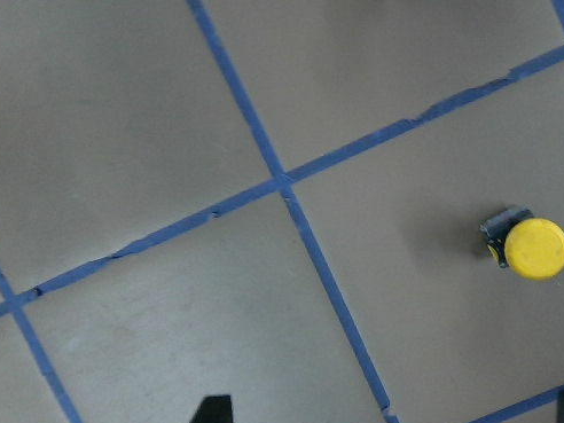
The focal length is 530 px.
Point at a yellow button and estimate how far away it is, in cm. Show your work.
Pixel: (537, 245)
Endpoints: (536, 218), (536, 279)
Size in the image = 279 - 218 = 61 px
Physical size ≈ 3.8 cm
Depth = focal length * physical size / size in the image = 530 * 3.8 / 61 = 33.0 cm
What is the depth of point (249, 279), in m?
0.414
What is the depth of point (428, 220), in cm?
40.4
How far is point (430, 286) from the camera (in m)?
0.410
